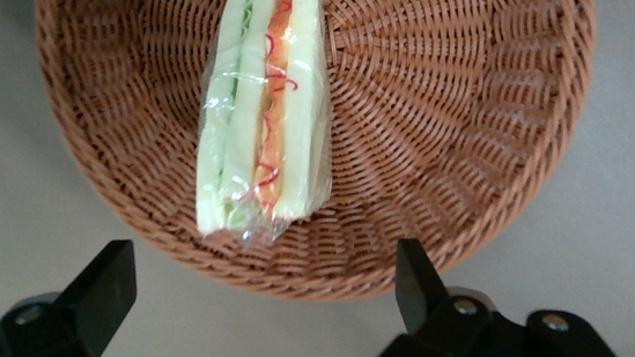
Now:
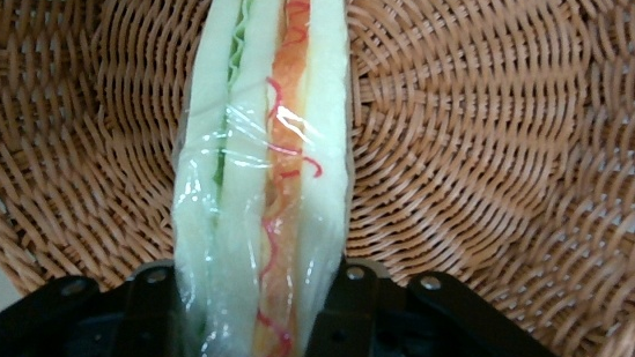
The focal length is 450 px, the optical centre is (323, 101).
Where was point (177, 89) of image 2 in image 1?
[204, 48]
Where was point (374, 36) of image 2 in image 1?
[342, 1]
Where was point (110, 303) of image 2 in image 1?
on the gripper
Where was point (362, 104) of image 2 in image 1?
[337, 49]
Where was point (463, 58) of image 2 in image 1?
[404, 12]
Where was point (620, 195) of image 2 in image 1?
[514, 100]
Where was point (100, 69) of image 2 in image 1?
[144, 38]
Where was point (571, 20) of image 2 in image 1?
out of view
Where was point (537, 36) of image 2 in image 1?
out of view
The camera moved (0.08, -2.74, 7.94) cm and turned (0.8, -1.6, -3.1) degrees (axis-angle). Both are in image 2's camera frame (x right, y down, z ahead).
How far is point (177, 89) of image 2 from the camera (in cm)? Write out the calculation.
Same point in image 1: (204, 48)
Lens distortion: small
Corrected for the turn = (204, 48) rotated by (-0.8, 1.6, 3.1) degrees = (220, 49)
Parallax in x = 220 - 177 = 43 px
Pixels from centre = 220 - 323 = -103 px
Depth = (focal length * move right - pixels from centre * move ahead) / parallax = (450 * 0.08 - (-103) * 7.94) / 43 = (36 - (-817.82)) / 43 = 853.82 / 43 = 19.9 cm
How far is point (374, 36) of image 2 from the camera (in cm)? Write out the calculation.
Same point in image 1: (342, 1)
Lens distortion: small
Corrected for the turn = (342, 1) rotated by (-0.8, 1.6, 3.1) degrees = (360, 9)
Parallax in y = 9 - 36 = -27 px
Pixels from centre = 9 - 101 = -92 px
Depth = (focal length * move down - pixels from centre * move ahead) / parallax = (450 * (-2.74) - (-92) * 7.94) / (-27) = (-1233 - (-730.48)) / (-27) = -502.52 / (-27) = 18.6 cm
